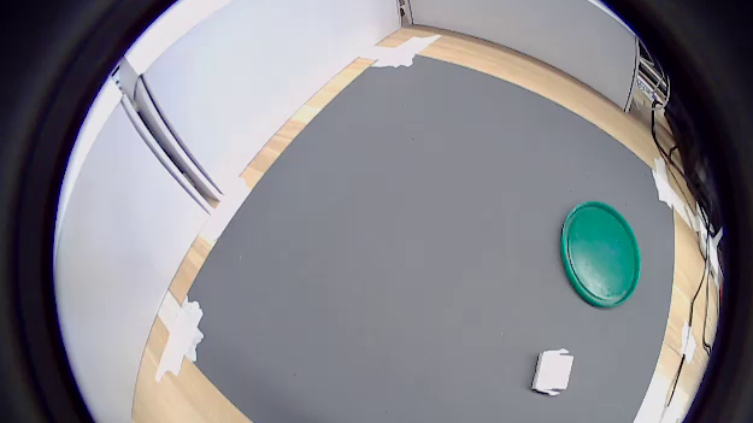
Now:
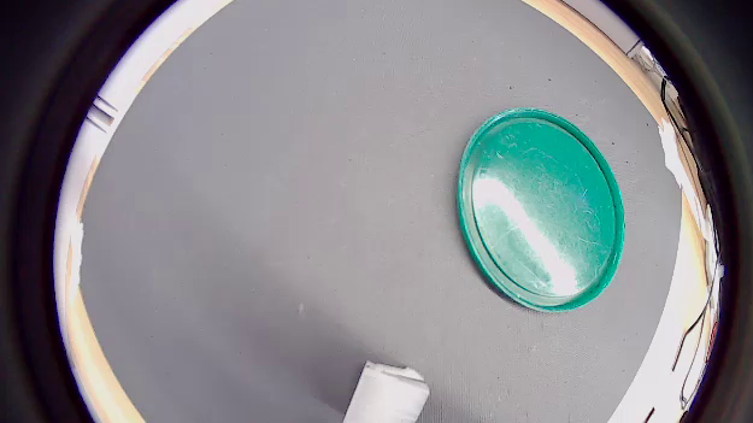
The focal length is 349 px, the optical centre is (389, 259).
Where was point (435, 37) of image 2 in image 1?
[527, 160]
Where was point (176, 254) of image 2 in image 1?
[397, 318]
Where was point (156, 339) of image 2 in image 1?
[371, 386]
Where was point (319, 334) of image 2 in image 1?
[513, 345]
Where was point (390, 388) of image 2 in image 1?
[556, 359]
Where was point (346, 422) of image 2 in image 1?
[535, 387]
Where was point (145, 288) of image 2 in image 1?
[357, 349]
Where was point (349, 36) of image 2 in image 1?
[478, 163]
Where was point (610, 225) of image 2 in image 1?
[632, 255]
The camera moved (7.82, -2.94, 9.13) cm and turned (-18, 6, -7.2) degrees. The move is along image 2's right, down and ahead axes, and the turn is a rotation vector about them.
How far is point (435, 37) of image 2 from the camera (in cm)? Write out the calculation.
In image 1: (527, 160)
Lens distortion: too large to triangulate
Depth by eye: about 13.1 cm
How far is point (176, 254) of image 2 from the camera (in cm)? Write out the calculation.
In image 1: (397, 318)
Lens distortion: too large to triangulate
Depth by eye: about 12.3 cm
